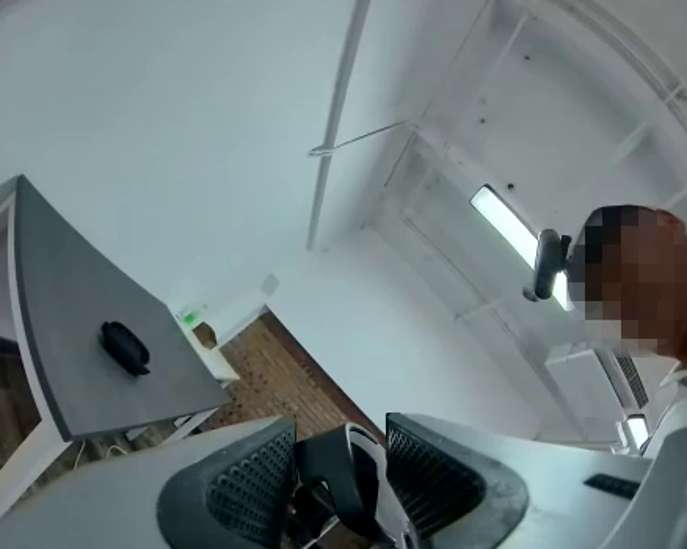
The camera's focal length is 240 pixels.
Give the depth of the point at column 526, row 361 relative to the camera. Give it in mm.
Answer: It's 2337 millimeters away.
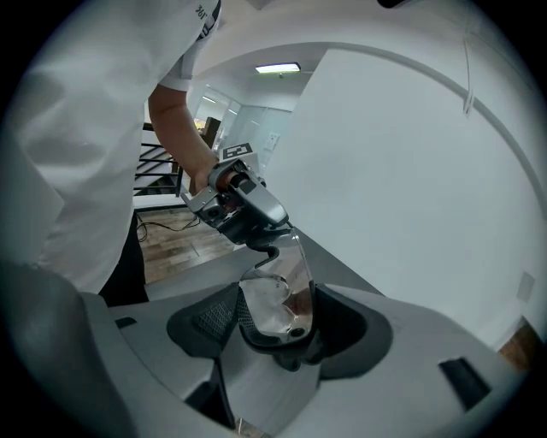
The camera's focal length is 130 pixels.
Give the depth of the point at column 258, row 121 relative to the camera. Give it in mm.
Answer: It's 2955 millimeters away.
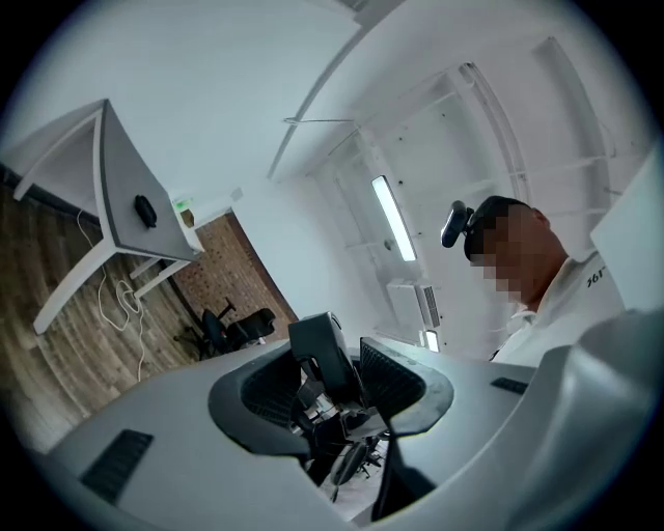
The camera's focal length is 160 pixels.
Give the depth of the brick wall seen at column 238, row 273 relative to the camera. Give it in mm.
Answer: It's 2380 millimeters away.
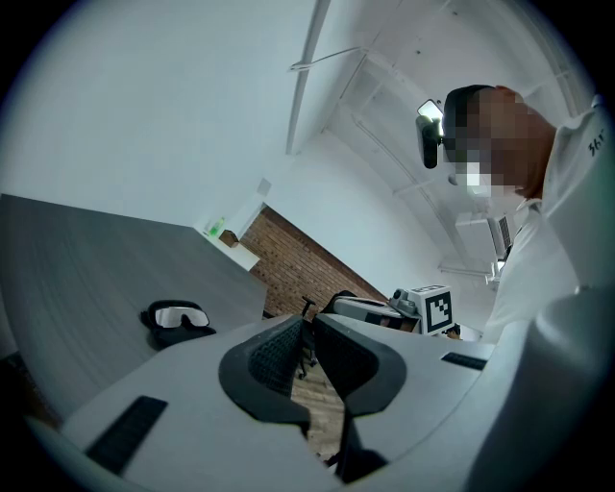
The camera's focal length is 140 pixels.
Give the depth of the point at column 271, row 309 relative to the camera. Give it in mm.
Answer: It's 2238 millimeters away.
